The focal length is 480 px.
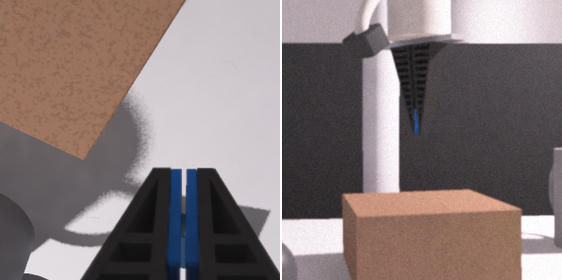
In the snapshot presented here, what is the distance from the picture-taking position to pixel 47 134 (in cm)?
17.5

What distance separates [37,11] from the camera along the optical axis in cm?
15.0

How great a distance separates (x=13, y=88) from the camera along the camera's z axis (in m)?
0.165

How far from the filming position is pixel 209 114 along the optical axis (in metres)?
0.240

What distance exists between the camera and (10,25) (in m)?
0.153

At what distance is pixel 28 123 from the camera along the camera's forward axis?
0.567 ft

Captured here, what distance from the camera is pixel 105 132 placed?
0.823 feet

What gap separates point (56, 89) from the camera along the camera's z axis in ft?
0.540

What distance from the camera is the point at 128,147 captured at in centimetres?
25.5
